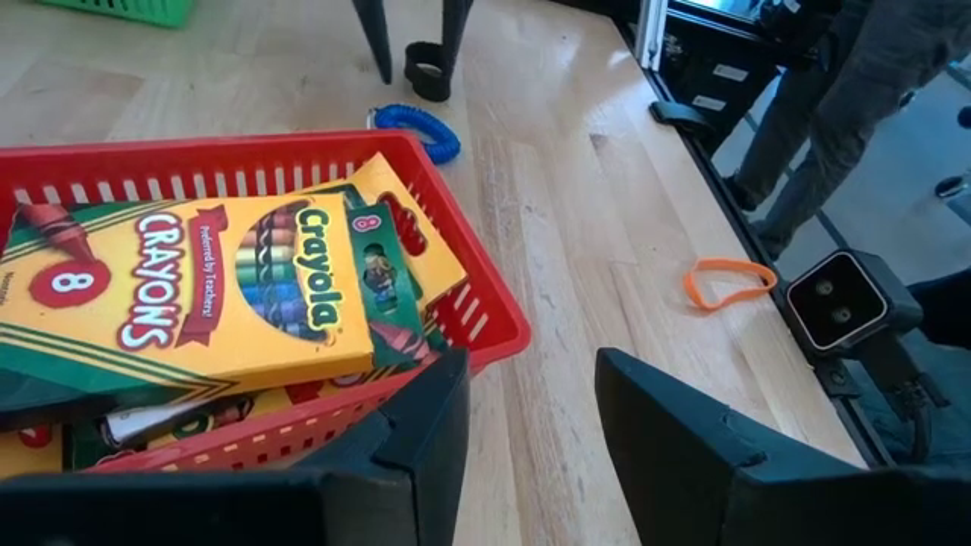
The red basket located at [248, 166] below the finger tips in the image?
no
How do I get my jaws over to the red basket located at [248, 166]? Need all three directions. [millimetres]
101 mm left, then 32 mm up, then 89 mm forward
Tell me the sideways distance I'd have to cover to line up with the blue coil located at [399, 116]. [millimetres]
66 mm left
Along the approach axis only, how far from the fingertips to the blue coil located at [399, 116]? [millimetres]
218 mm
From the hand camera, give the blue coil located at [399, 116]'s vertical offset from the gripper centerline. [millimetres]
46 mm up
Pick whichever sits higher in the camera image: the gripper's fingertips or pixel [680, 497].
the gripper's fingertips
